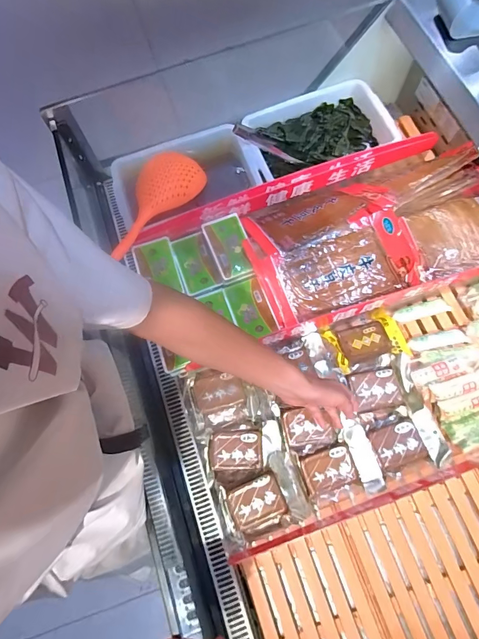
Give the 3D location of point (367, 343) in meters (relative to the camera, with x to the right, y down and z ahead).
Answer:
(0.277, 0.052, 0.776)

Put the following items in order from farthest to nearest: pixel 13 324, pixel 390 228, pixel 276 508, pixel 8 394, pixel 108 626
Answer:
pixel 108 626
pixel 390 228
pixel 276 508
pixel 13 324
pixel 8 394

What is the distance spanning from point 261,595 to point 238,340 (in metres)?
0.55

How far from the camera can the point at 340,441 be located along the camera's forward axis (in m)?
0.72

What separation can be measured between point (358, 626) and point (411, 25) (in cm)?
120.3

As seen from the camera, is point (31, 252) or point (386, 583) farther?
point (386, 583)

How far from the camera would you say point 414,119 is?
39.63 inches

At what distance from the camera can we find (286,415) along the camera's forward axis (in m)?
0.73

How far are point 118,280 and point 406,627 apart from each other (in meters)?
0.81

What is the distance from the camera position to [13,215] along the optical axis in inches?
9.80

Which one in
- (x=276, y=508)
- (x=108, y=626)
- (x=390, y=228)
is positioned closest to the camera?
(x=276, y=508)

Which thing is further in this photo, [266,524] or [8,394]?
[266,524]

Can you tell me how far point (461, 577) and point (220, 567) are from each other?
461mm

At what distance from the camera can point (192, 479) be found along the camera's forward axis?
712mm

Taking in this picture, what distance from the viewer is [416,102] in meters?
0.99

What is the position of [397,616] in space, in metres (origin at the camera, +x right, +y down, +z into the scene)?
(0.300, 0.561, 0.678)

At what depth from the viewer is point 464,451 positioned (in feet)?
2.36

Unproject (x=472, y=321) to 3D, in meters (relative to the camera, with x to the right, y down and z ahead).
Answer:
(0.521, 0.004, 0.801)

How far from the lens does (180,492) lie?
0.70 metres

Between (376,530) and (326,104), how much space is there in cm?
100.9

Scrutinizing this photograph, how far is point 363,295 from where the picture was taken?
2.464 ft

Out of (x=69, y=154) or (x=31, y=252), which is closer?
(x=31, y=252)

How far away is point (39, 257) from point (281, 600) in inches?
30.28
